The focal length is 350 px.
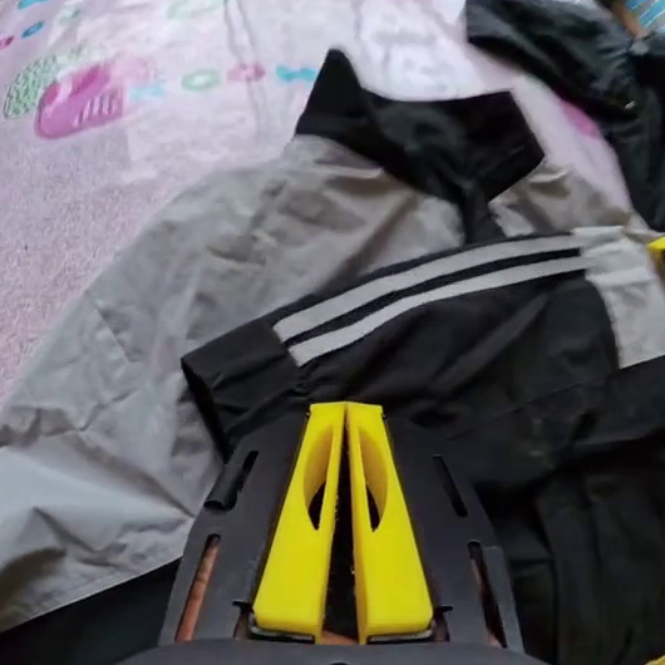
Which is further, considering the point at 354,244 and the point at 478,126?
the point at 478,126

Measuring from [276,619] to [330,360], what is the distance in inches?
6.03

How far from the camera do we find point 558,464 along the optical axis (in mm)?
220

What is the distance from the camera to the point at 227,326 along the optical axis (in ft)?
0.693

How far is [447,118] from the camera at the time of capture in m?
0.325

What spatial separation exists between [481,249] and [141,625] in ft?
1.177

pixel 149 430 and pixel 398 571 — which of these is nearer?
pixel 398 571

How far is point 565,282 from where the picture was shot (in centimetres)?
28.0

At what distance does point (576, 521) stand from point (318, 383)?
25.5 cm

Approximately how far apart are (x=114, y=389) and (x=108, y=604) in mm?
137

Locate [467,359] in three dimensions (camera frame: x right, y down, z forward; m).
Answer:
(0.089, 0.015, 0.224)

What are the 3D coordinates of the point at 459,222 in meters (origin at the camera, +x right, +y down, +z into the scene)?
(0.105, -0.095, 0.283)

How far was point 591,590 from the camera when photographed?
21.4 cm

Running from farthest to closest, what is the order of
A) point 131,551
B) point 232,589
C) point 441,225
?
point 441,225
point 131,551
point 232,589

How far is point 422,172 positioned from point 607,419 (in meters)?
0.254

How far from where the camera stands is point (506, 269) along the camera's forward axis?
0.261 m

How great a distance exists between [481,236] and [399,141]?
0.349ft

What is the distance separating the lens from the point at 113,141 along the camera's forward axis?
0.886 ft

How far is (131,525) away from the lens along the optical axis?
0.535ft

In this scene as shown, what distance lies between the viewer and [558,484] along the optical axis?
0.746 feet

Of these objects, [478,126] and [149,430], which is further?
[478,126]

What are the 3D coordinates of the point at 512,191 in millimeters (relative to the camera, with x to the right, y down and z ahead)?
(170, -143, 308)

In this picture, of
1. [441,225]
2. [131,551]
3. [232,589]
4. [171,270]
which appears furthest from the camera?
[441,225]
